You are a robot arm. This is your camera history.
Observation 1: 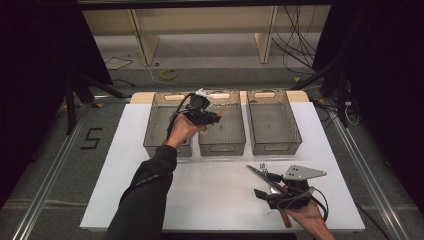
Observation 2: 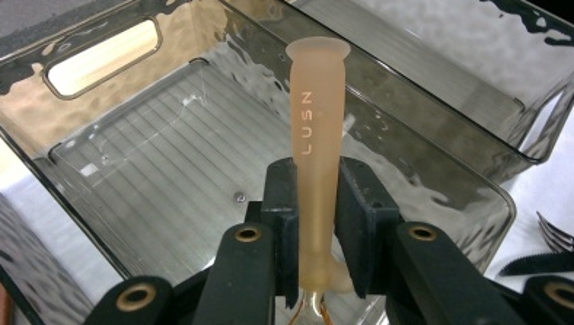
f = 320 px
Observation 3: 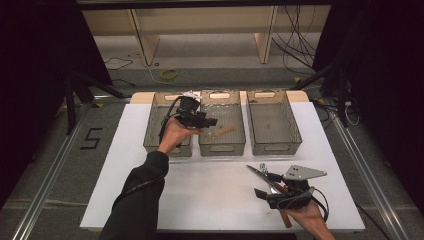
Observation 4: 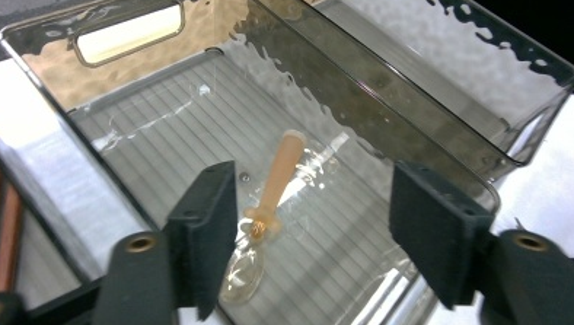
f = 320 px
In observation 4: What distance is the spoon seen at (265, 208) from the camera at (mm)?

215

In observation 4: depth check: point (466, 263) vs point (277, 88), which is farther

point (277, 88)

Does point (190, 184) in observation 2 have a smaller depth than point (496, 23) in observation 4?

yes

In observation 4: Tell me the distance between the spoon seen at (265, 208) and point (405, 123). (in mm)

107

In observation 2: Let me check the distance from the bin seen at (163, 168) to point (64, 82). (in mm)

86

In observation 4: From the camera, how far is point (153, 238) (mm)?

66

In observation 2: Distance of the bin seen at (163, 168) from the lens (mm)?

235

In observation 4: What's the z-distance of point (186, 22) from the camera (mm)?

270

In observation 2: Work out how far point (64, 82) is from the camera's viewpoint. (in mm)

214

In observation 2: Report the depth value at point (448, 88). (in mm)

306

